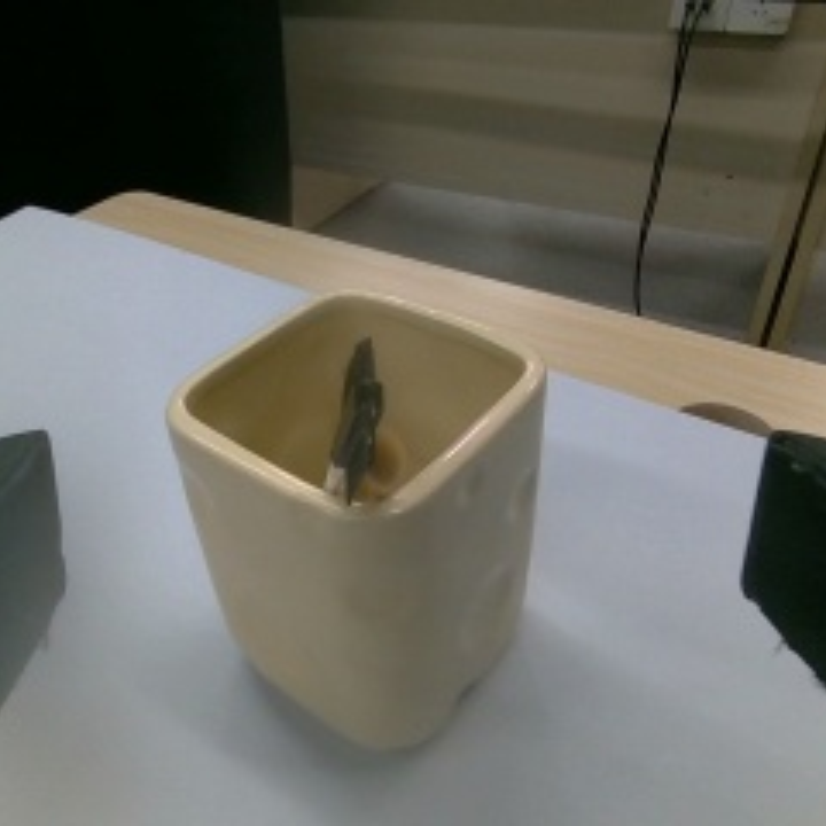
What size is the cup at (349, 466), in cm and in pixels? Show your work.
Real size: about 13.1 cm
Opposite edges: (322, 718), (369, 294)
Apparent size = sqrt((369 - 322)^2 + (718 - 294)^2) = 427 px
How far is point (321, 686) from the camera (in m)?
0.217
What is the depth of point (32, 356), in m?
0.435
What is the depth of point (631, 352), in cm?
41.9
